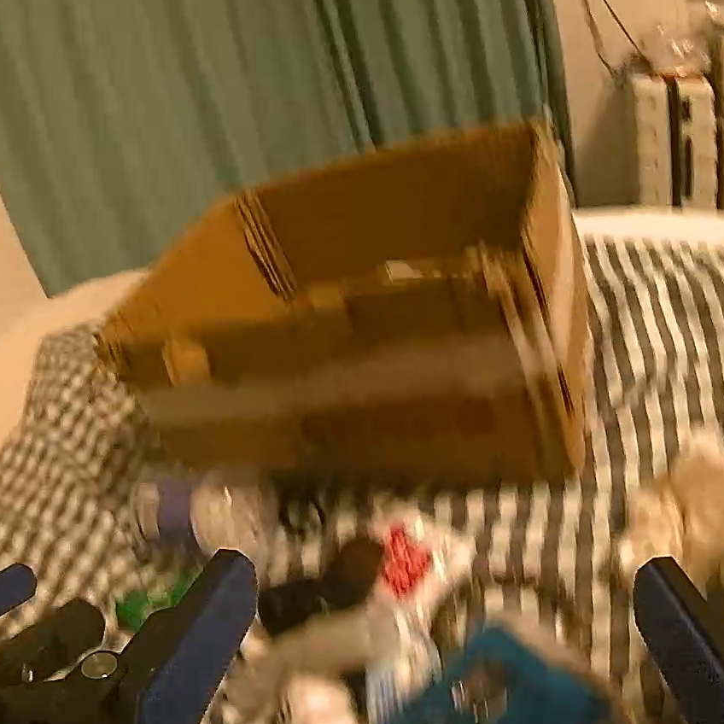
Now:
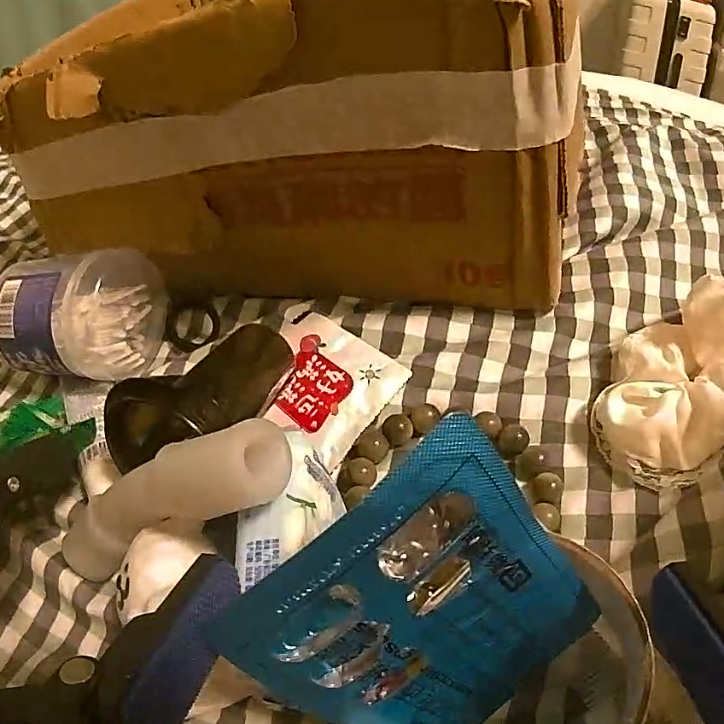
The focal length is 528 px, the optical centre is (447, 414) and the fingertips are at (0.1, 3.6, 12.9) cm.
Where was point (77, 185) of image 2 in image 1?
[193, 418]
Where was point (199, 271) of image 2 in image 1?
[300, 473]
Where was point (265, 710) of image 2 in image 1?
out of view
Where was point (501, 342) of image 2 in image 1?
[540, 512]
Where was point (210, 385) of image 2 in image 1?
[331, 576]
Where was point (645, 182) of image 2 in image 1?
[648, 340]
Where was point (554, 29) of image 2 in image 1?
[538, 294]
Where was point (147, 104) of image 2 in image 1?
[248, 372]
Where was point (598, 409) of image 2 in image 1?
[615, 554]
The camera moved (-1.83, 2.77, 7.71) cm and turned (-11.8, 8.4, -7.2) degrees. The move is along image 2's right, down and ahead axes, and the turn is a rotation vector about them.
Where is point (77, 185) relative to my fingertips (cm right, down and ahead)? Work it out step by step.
Same point in image 1: (193, 418)
Lens distortion: too large to triangulate
Estimated depth ≈ 18.1 cm
Right of the camera ≈ -17.0 cm
Down from the camera ≈ -10.5 cm
From the fingertips = (right, down, depth) - fingertips = (-17.0, -10.5, 18.1) - (0.1, 3.6, 12.9) = (-17.1, -14.1, 5.2) cm
Would the fingertips close on that exact spot? no
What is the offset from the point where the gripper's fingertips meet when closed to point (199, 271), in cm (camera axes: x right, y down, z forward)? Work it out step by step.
Same point in image 1: (300, 473)
Lens distortion: too large to triangulate
Estimated depth ≈ 23.0 cm
Right of the camera ≈ -12.1 cm
Down from the camera ≈ -7.0 cm
From the fingertips = (right, down, depth) - fingertips = (-12.1, -7.0, 23.0) - (0.1, 3.6, 12.9) = (-12.2, -10.6, 10.1) cm
Would the fingertips close on that exact spot? no
